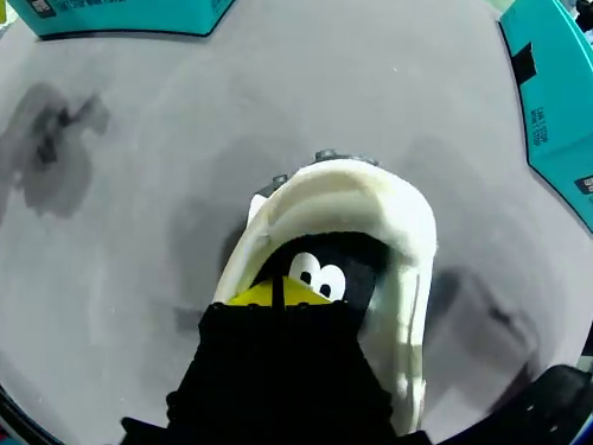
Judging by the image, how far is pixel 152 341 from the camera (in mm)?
156

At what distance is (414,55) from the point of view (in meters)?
0.20

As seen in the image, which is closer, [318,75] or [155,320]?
[155,320]

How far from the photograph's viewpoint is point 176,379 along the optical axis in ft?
0.51

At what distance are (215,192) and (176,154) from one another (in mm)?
44

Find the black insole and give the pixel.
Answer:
(307, 275)

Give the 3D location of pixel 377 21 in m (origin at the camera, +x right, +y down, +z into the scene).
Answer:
(0.093, -0.207, 0.194)

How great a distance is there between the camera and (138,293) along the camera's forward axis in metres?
0.16

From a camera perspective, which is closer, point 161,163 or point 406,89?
point 161,163

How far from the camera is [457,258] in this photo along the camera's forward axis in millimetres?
183

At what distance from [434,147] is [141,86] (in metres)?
0.27

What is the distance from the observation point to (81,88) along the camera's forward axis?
16.0 cm

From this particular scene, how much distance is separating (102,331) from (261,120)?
22.2 cm

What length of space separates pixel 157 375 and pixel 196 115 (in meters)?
0.21

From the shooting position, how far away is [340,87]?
0.18 metres

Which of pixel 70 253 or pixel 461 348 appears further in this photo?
pixel 461 348

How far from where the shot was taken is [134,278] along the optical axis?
6.23 inches

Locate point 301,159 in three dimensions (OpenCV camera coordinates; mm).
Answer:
(4, -45, 176)
